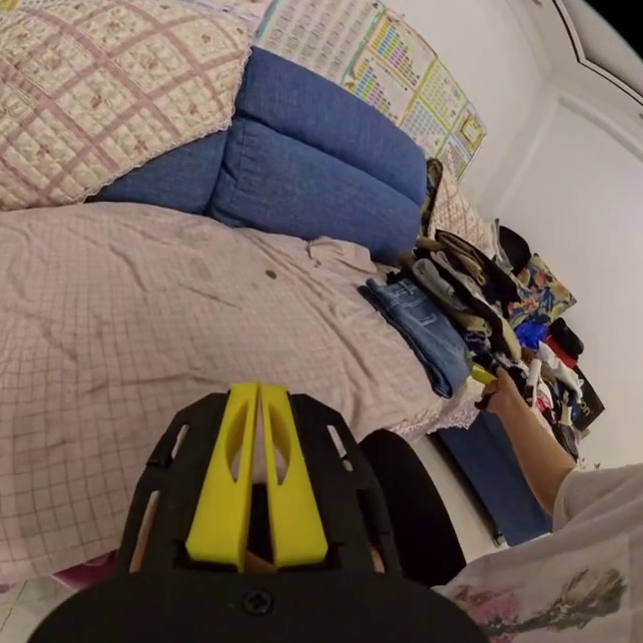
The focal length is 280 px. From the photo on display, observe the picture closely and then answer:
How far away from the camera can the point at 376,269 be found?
147.5 centimetres

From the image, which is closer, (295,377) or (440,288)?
(295,377)

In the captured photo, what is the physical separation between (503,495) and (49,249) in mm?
2557

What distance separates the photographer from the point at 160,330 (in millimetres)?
443

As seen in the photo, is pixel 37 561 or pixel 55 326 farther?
pixel 55 326

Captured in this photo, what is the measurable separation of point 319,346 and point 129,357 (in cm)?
40.7

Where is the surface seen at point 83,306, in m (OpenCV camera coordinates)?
(-0.419, -0.051, 0.390)

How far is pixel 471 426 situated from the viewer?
1667 mm

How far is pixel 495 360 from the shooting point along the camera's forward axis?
1.416 metres

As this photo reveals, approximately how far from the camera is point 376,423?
0.577m

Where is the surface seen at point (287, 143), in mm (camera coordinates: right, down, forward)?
(-102, -716, 1025)

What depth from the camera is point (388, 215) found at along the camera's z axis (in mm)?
1498

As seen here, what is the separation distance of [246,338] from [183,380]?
176mm

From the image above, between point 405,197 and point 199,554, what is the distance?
1.841m

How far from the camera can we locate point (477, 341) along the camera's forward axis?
4.336ft

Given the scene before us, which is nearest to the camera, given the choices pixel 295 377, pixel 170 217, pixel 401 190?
pixel 295 377

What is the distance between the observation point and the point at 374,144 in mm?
1295

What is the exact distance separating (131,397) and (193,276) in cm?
38.4

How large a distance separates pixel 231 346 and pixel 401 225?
140.6cm

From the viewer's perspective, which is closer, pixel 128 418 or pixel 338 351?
pixel 128 418

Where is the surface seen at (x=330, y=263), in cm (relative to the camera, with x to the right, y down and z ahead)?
(4.4, -24.9, 121.6)

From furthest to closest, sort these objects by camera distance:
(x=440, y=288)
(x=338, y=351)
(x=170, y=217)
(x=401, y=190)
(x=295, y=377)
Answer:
(x=401, y=190), (x=440, y=288), (x=170, y=217), (x=338, y=351), (x=295, y=377)

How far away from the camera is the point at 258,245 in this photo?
98.2 cm
